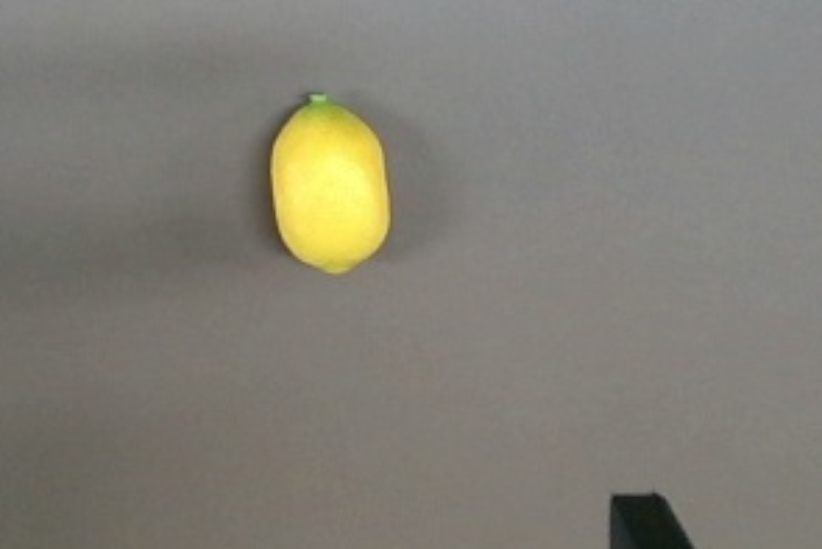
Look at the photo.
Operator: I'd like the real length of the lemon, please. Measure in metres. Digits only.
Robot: 0.093
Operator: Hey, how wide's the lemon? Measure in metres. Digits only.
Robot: 0.056
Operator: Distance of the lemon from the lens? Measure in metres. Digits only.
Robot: 0.532
